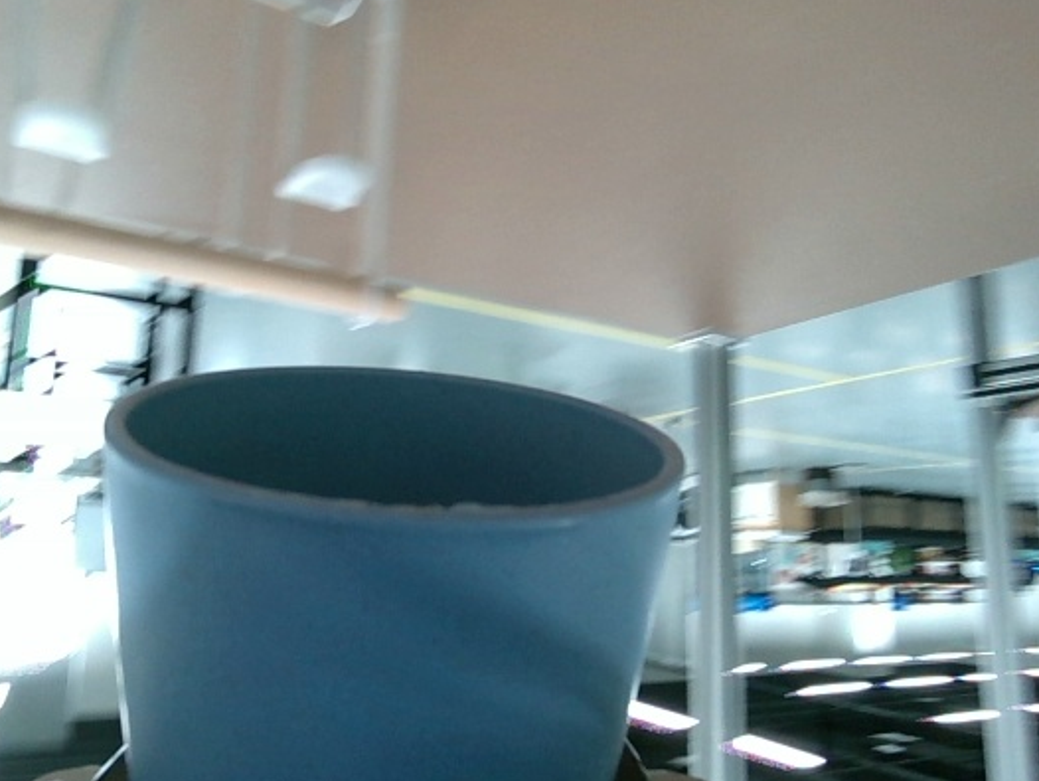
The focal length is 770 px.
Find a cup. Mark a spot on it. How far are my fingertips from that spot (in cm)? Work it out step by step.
Where the fingertips would meet: at (390, 709), depth ≈ 16.4 cm
Cup: at (394, 631), depth ≈ 7.3 cm
Forward = object depth − fingertip depth = 7.3 − 16.4 = -9.1 cm
Right of the fingertips ≈ 0.6 cm
Down from the fingertips ≈ -4.2 cm
Total distance = √(forward² + right² + down²) = √((-9.1)² + 0.6² + (-4.2)²) = 10.0 cm
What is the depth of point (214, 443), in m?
0.12
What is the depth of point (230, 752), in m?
0.08
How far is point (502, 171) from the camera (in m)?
0.52
